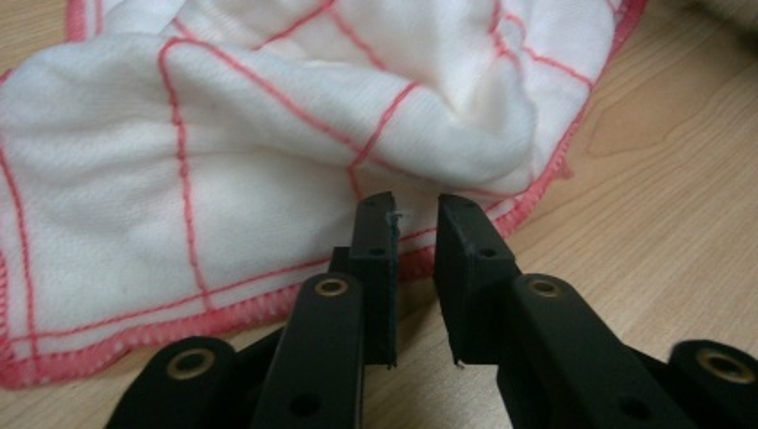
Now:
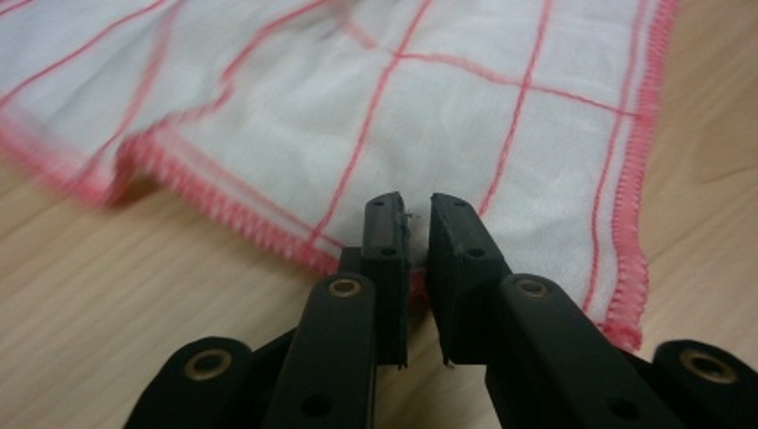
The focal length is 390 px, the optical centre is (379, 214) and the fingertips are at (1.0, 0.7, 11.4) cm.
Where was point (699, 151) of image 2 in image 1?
[593, 130]
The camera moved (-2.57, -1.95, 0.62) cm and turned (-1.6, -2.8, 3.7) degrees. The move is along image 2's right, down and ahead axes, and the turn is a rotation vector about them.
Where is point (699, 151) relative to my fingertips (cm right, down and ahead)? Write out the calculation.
Same point in image 1: (593, 130)
Lens distortion: small
Without the rotation = (593, 130) rotated by (1.6, 2.8, -3.7) degrees = (614, 101)
Parallax in x = 614 - 699 = -85 px
Pixels from centre = 614 - 379 = 235 px
Depth = (focal length · move right - pixels from centre · move ahead) / parallax = (390 · (-2.57) - 235 · 0.62) / (-85) = (-1002.3 - 145.7) / (-85) = -1148 / (-85) = 13.5 cm
Right of the camera ≈ 11.3 cm
Down from the camera ≈ -2.2 cm
From the fingertips = (right, down, depth) - fingertips = (11.3, -2.2, 13.5) - (1.0, 0.7, 11.4) = (10.3, -2.9, 2.1) cm
Between the fingers? no
